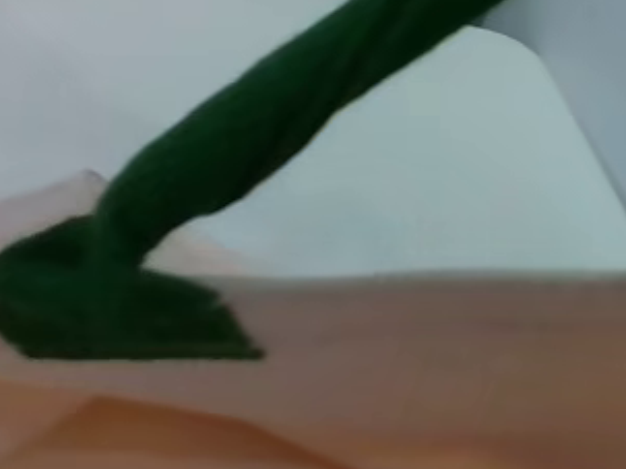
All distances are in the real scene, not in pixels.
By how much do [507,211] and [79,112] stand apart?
0.20 metres

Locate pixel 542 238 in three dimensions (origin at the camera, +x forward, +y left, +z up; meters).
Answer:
(0.570, -0.105, -0.002)

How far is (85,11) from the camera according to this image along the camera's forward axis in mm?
597

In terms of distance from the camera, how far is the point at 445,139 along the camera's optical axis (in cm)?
61.2

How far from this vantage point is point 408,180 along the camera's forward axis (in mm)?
570

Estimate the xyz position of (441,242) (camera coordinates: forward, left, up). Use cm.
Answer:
(54.0, -5.6, -0.4)

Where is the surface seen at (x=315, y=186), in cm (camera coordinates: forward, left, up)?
(54.5, -0.1, 2.1)

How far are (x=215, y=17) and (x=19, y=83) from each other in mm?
128

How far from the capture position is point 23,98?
0.53 meters

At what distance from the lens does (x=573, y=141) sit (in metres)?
0.66

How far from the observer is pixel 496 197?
58.4cm

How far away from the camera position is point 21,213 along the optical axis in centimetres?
46.6

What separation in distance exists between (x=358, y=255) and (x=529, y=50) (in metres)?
0.27

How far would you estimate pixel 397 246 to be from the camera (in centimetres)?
52.7

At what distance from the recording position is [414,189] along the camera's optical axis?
1.862 feet
